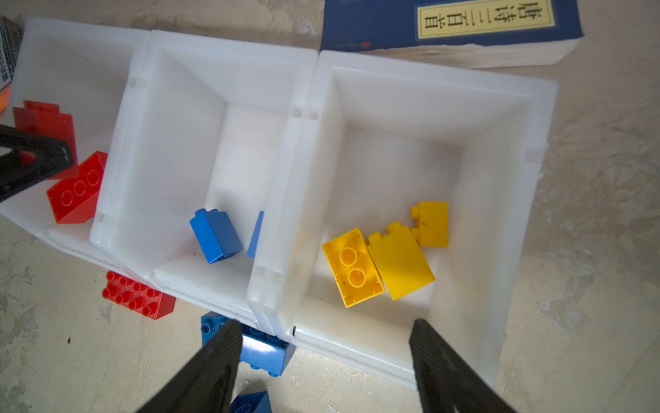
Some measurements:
1. Tell the distance of the fingers tips to the blue brick near (211,225). Use cm. Round it. Don't use digits.
fourteen centimetres
2. Tell the distance of the fingers tips to the yellow brick near (358,280). Use cm. Round it. Don't use digits.
nine centimetres
